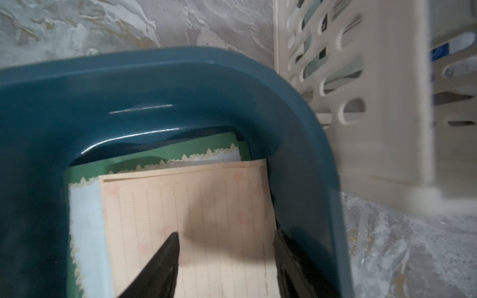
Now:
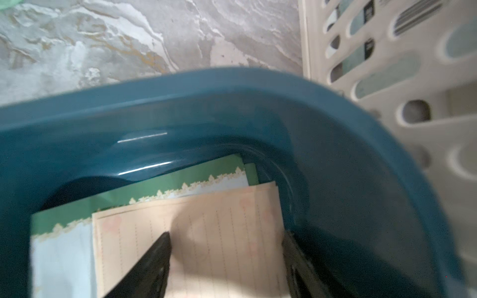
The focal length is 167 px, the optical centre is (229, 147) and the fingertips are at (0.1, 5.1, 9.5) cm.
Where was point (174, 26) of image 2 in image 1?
[166, 16]
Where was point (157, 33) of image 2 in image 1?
[151, 21]
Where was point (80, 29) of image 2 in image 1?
[81, 13]
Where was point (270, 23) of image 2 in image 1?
[249, 18]
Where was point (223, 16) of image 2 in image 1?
[208, 9]
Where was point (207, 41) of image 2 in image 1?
[194, 30]
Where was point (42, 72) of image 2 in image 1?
[46, 49]
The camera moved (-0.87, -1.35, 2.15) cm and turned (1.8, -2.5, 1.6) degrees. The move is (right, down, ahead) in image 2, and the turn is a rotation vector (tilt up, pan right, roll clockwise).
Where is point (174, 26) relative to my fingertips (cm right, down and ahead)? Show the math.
Same point in image 1: (166, 16)
Lens distortion: small
Corrected for the turn = (166, 16) rotated by (-1.8, 2.5, -1.6) degrees = (172, 28)
Shift in x = 172 - 174 = -2 px, too small to triangulate
Depth by eye ≈ 10.8 cm
Right of the camera ≈ -3.5 cm
Down from the camera ≈ -7.3 cm
From the fingertips = (right, down, depth) - fingertips = (-3.5, -7.3, 10.8) - (0.1, 5.1, 9.5) = (-3.6, -12.4, 1.3) cm
Between the fingers? no
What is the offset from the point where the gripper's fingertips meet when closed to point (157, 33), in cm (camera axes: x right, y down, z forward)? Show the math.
Same point in image 1: (151, 21)
Lens distortion: small
Corrected for the turn = (151, 21) rotated by (-1.8, 2.5, -1.6) degrees = (158, 33)
Shift in x = 158 - 157 = 1 px, too small to triangulate
Depth by eye ≈ 10.8 cm
Right of the camera ≈ -4.6 cm
Down from the camera ≈ -6.8 cm
From the fingertips = (right, down, depth) - fingertips = (-4.6, -6.8, 10.8) - (0.1, 5.1, 9.5) = (-4.7, -11.9, 1.3) cm
Between the fingers? no
